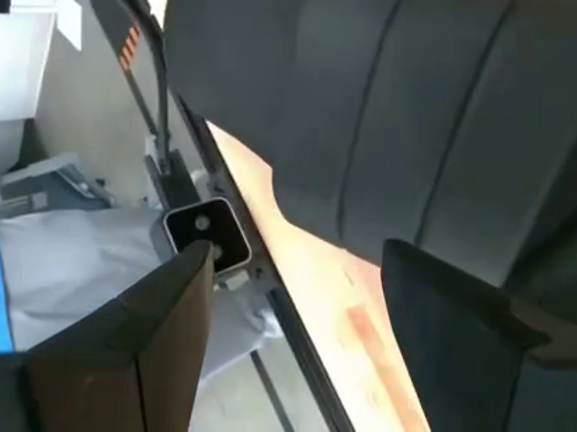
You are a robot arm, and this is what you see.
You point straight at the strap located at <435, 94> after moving 1.3 inches right and 1.4 inches up.
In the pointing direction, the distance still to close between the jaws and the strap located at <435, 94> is 0.7 inches.
